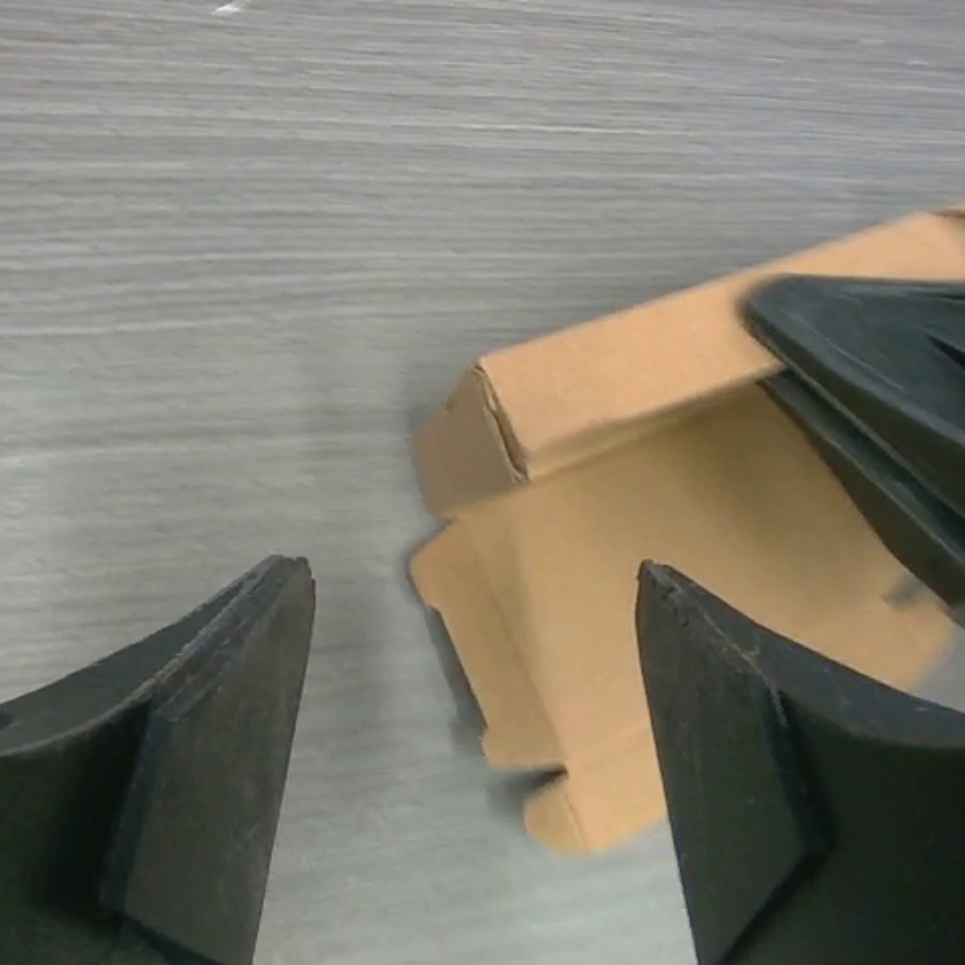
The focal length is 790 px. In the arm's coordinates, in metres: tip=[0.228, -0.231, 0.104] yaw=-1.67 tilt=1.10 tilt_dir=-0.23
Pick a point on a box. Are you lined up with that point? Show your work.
Box: at (682, 457)
Where the gripper would land if it went straight down: (403, 609)
Gap right in the picture ~ 0.089 m
Gap up in the picture ~ 0.050 m
Picture right, in the arm's axes = (cos(yaw), sin(yaw)) = (cos(-1.67), sin(-1.67)) = (-0.099, -0.995)
Picture up, in the arm's axes = (-sin(yaw), cos(yaw)) = (0.995, -0.099)
Move = gap right * picture right + gap up * picture up = 0.089 * (-0.099, -0.995) + 0.050 * (0.995, -0.099) = (0.041, -0.094) m
Goal = tip + move = (0.228, -0.231) + (0.041, -0.094) = (0.269, -0.325) m
Distance to move = sqrt(0.041**2 + (-0.094)**2) = 0.103 m
Lined up (within 0.02 m)? 0.103 >= 0.02, so no
